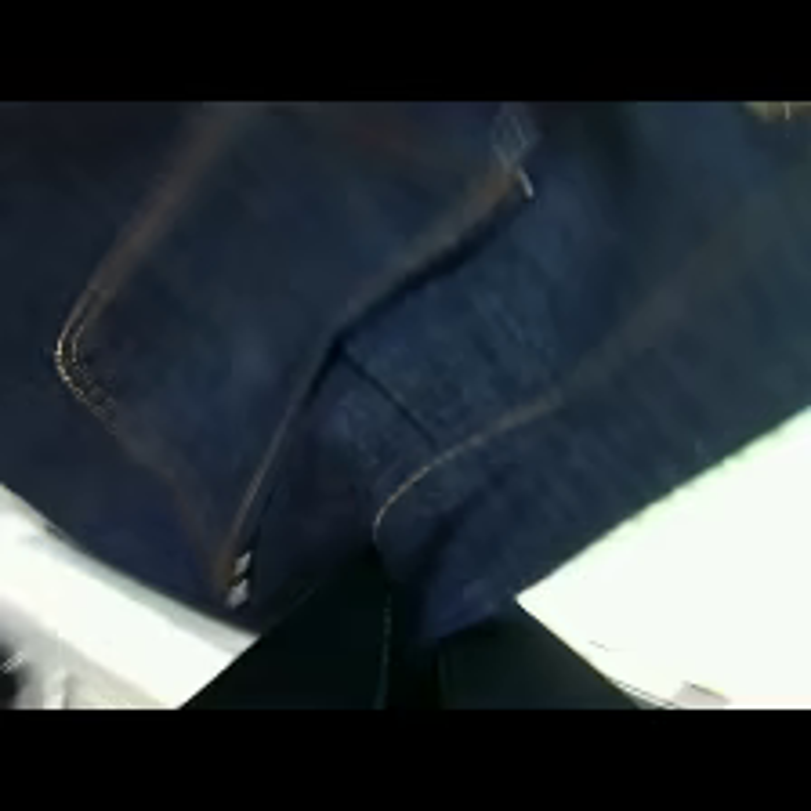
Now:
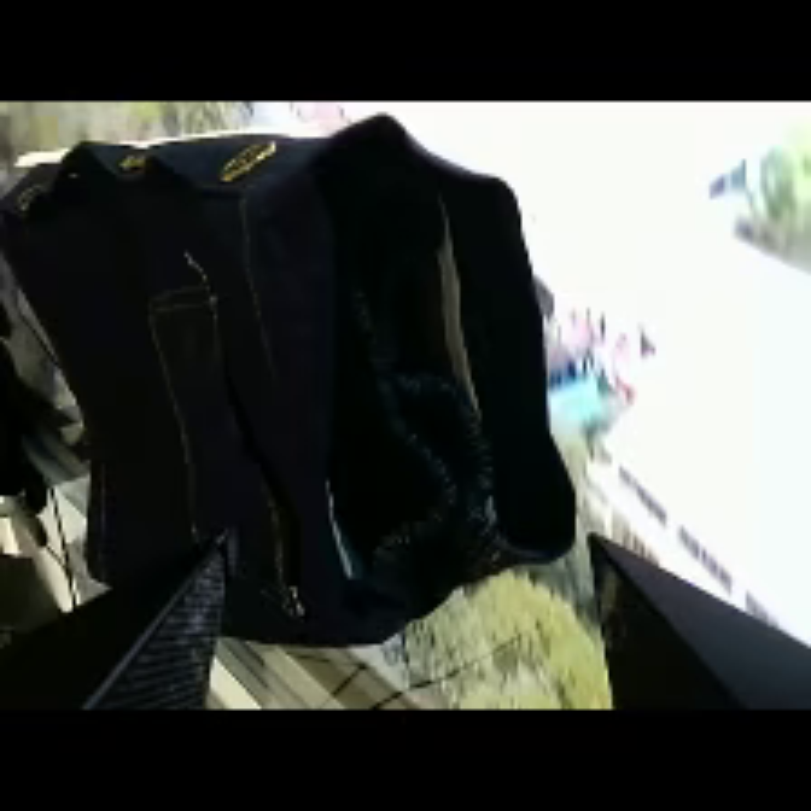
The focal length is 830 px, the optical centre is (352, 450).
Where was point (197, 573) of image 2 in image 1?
on the gripper
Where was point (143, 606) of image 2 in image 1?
on the gripper
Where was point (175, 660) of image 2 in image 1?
on the gripper
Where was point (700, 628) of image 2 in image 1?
on the gripper
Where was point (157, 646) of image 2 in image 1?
on the gripper
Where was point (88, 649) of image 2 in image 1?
on the gripper
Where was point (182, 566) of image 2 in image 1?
on the gripper
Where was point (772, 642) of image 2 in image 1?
on the gripper
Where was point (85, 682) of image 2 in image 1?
on the gripper
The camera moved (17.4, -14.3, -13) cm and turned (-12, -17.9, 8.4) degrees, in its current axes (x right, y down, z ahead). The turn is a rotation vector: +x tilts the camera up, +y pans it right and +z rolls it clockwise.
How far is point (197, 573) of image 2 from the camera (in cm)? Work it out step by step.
Match in image 1: it moves with the camera, so can't triangulate
Estimated depth ≈ 15.1 cm
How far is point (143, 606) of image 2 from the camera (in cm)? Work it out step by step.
Match in image 1: it moves with the camera, so can't triangulate
Estimated depth ≈ 13.3 cm
